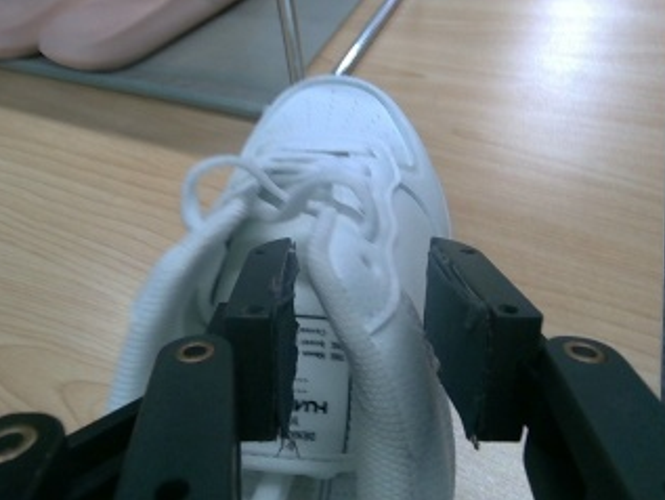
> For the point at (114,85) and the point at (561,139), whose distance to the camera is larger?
the point at (114,85)
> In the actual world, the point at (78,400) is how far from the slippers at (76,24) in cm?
roughly 30.6 centimeters
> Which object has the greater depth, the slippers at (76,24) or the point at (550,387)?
the slippers at (76,24)
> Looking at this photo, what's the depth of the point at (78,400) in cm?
roughly 20.0 centimeters
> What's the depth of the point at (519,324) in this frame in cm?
roughly 7.3 centimeters
